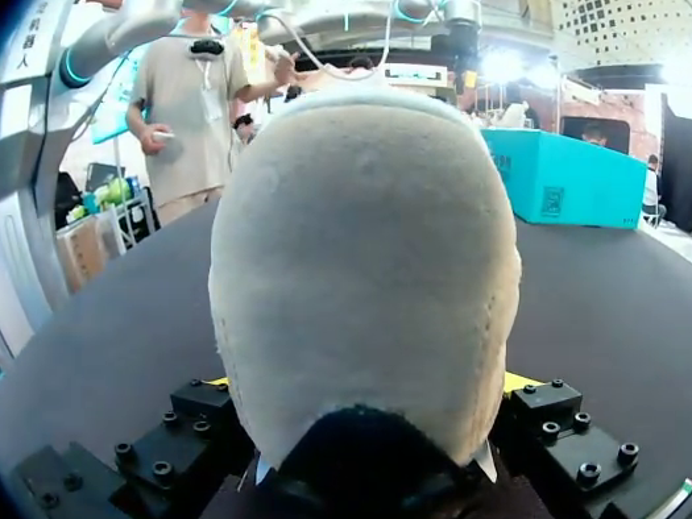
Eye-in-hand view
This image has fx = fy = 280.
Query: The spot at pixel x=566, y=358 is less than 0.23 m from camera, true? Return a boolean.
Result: True
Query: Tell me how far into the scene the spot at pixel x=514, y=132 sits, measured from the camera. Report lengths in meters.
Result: Approximately 0.348 m.
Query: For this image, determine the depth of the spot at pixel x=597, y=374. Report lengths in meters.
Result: Approximately 0.101 m.
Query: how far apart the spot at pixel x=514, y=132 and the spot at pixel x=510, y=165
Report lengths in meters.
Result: Approximately 0.058 m.
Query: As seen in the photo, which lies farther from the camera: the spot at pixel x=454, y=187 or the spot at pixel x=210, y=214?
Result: The spot at pixel x=210, y=214.
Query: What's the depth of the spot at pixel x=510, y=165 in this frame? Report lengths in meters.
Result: Approximately 0.379 m.
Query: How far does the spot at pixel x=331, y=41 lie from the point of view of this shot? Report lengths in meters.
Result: Approximately 3.982 m.
